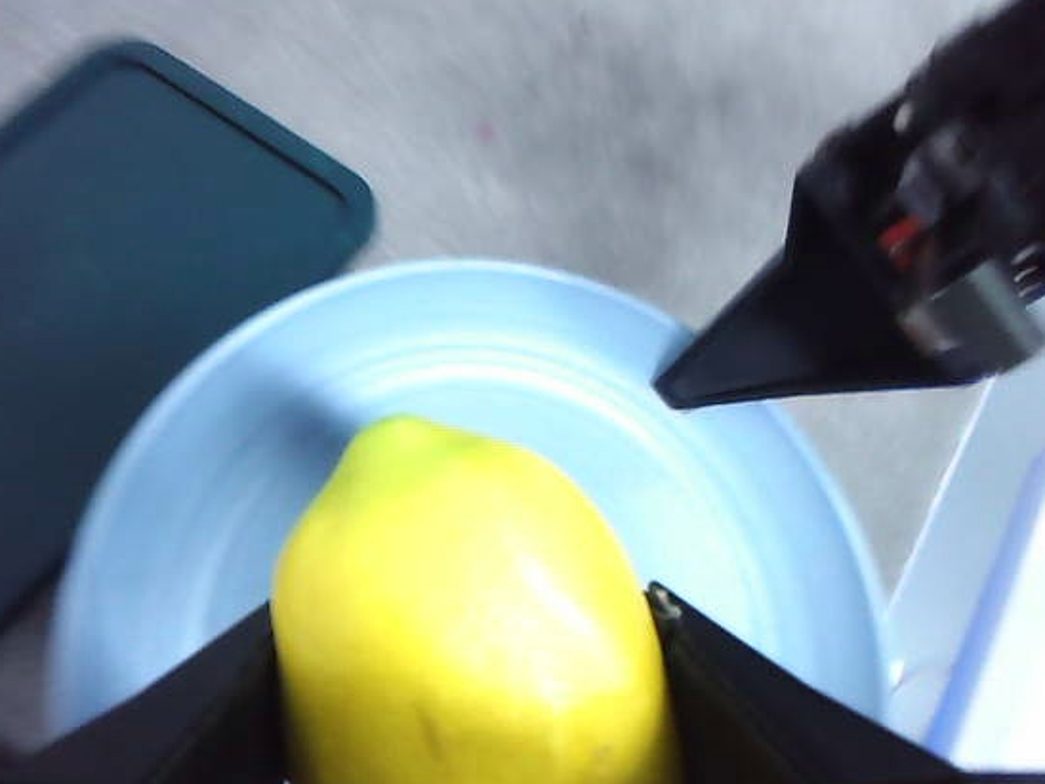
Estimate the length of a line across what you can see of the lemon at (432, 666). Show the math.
Actual span ~ 4.7 cm
Opposite edges: (282, 685), (657, 640)
Span in pixels = sqrt((657 - 282)**2 + (685 - 640)**2) = 378 px
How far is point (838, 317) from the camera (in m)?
0.22
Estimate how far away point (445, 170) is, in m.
0.40
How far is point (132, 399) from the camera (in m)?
0.34
